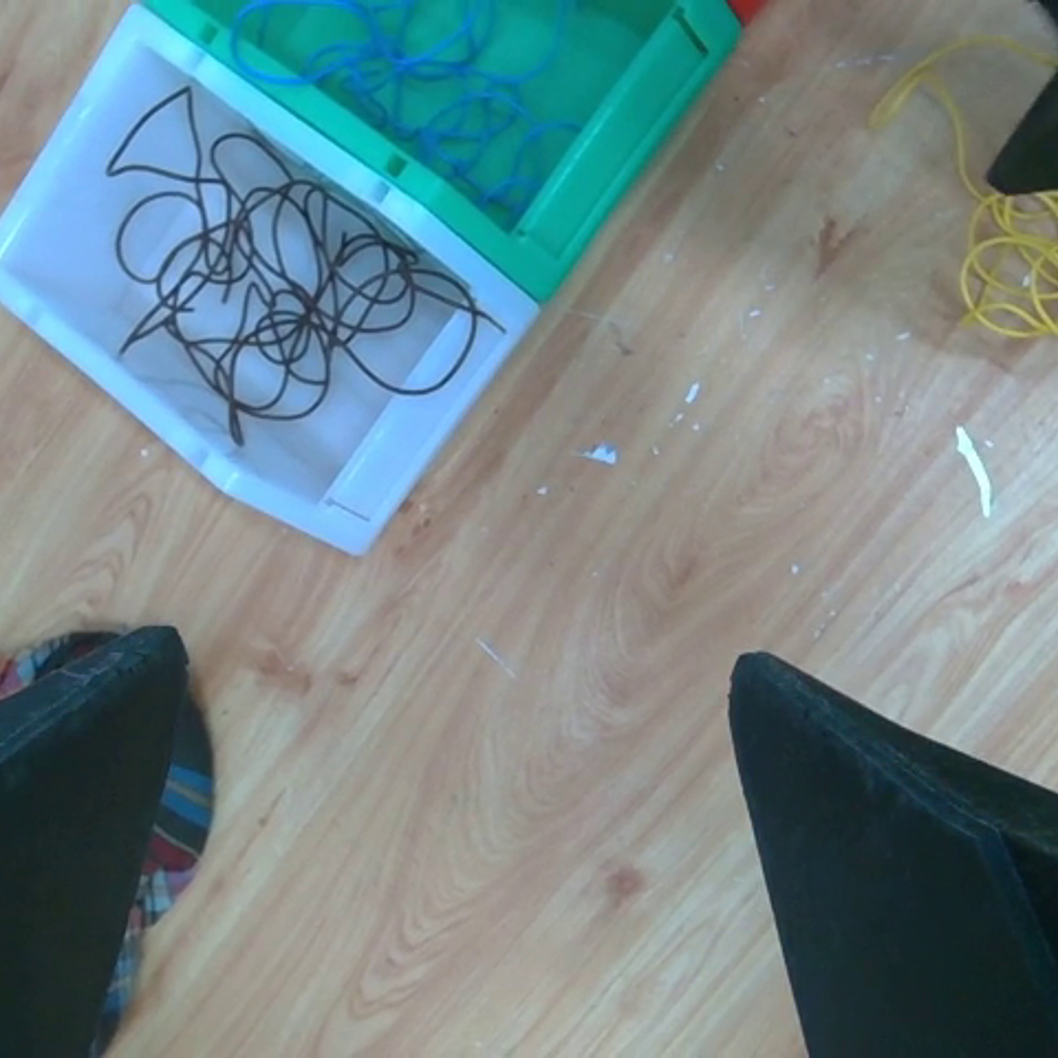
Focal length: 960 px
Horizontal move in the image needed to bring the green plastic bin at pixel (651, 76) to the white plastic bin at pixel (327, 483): left.
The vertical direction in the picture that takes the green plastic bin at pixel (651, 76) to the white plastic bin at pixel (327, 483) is down.
